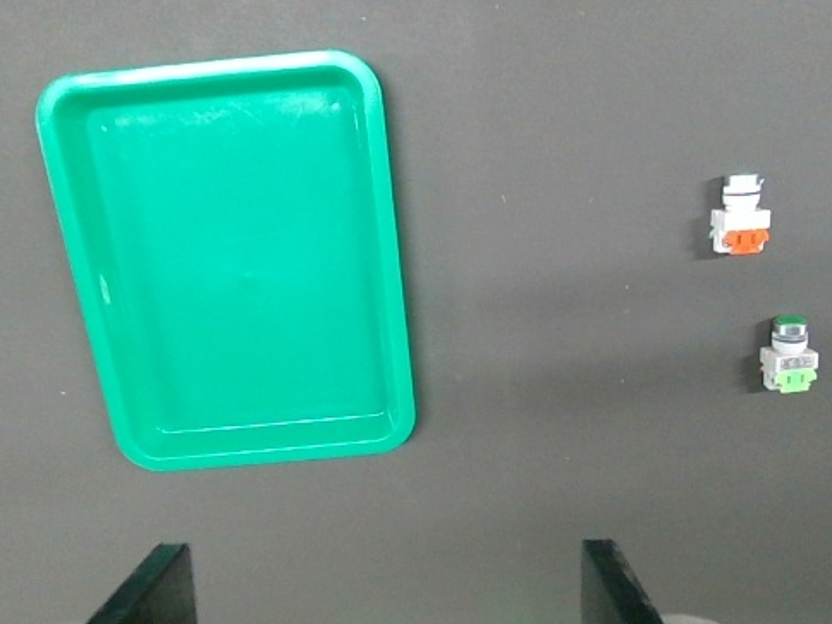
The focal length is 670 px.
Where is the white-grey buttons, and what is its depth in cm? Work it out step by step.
Position in the image: (741, 217)
Edges: (740, 174), (740, 255)
Size in the image = 255 − 174 = 81 px
Actual size ≈ 6.4 cm
Depth = focal length × actual size / size in the image = 670 × 6.4 / 81 = 52.9 cm
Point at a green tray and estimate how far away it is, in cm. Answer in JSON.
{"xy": [229, 260], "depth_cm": 56.2}
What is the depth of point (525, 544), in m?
0.65
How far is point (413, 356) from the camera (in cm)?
59.2
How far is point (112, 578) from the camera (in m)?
0.66
